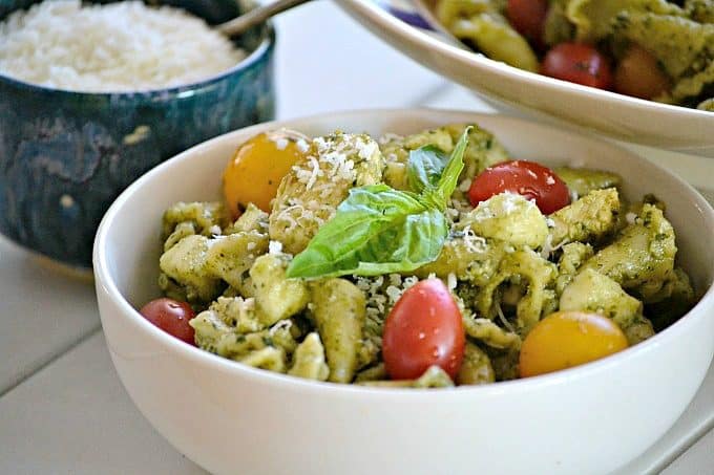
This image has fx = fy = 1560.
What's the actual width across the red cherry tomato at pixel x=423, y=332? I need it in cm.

About 2.0 cm.

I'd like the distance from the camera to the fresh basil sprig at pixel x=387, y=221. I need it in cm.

Roughly 42.4 cm from the viewpoint.

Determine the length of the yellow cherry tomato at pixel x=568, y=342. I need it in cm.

Maybe 2.7 cm.

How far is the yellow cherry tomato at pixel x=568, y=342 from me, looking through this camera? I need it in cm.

Roughly 39.6 cm.

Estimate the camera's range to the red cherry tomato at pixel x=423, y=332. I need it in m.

That's 0.390 m.

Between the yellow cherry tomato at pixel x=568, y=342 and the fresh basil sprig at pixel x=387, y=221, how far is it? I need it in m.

Approximately 0.062 m.

